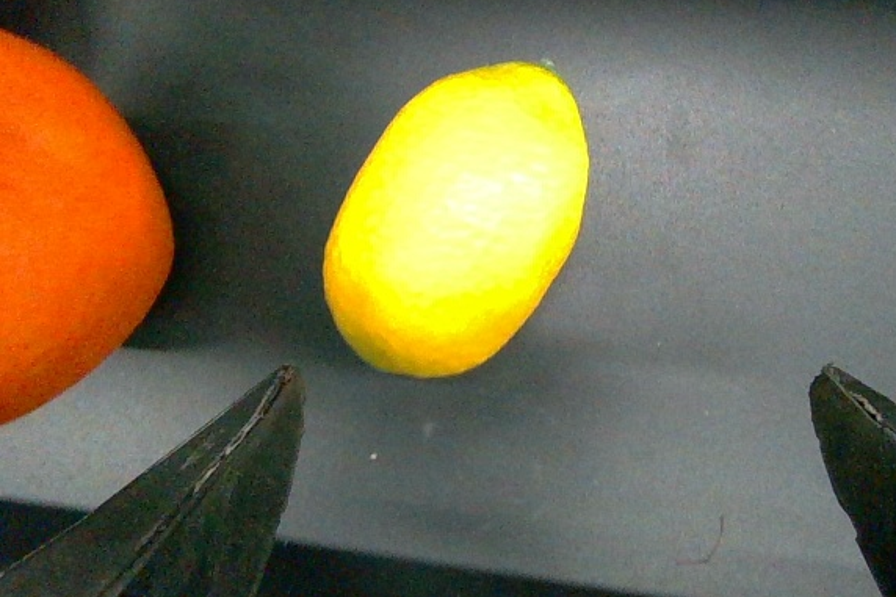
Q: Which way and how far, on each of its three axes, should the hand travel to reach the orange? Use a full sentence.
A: Getting the fingertips onto the orange requires moving 10.1 centimetres left, 0.6 centimetres up and 4.1 centimetres forward.
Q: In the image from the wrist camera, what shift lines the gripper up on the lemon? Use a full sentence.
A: Before approaching the lemon, the arm must first move 1.7 centimetres left and 1.0 centimetres up.
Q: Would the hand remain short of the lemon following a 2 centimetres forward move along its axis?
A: Yep.
